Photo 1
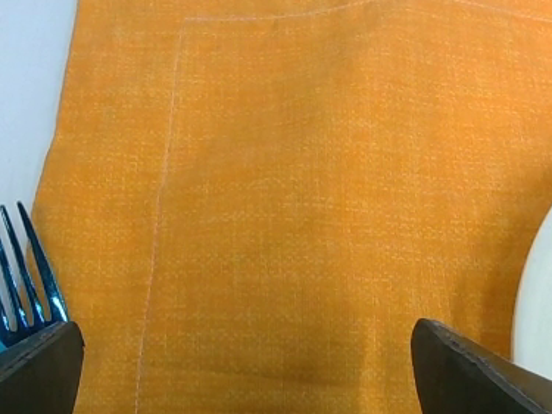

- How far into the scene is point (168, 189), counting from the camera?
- 8 inches.
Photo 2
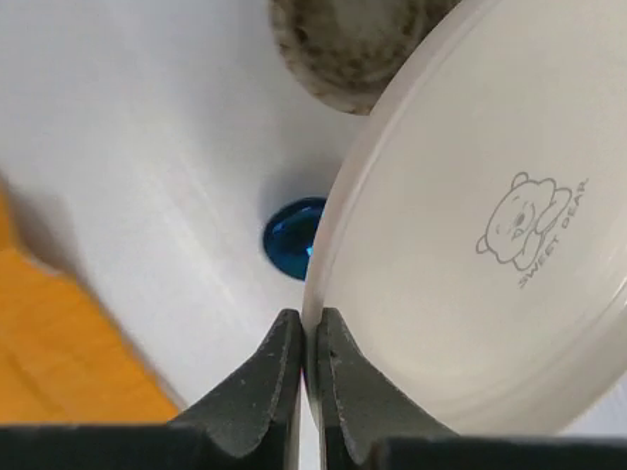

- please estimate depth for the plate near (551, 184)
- 7 inches.
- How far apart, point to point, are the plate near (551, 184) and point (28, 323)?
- 9 inches.
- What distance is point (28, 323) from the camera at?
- 10 inches.
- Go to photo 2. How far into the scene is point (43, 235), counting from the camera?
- 9 inches.
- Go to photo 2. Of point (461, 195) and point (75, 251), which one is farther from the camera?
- Point (75, 251).
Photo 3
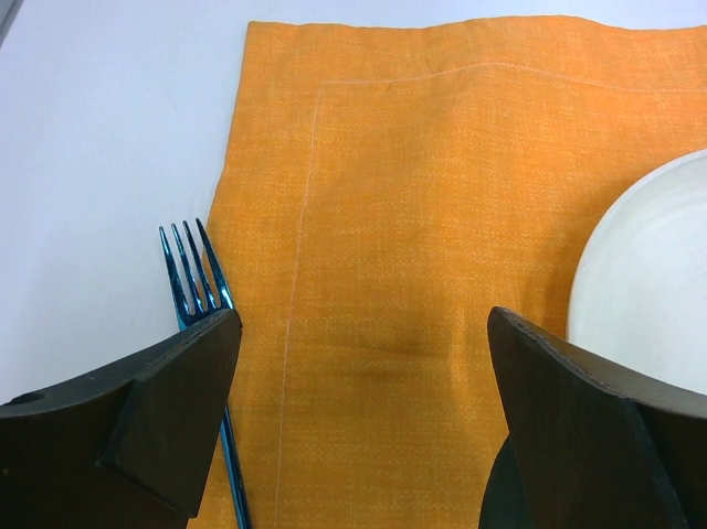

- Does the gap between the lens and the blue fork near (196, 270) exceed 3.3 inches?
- Yes.
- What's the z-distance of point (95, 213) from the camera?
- 8 inches.
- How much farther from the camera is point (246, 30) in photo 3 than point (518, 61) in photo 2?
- 4 inches.
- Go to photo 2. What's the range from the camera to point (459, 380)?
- 8 inches.
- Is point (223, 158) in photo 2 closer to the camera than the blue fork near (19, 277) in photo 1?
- No.
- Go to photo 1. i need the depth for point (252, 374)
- 7 inches.
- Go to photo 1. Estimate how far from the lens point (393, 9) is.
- 10 inches.
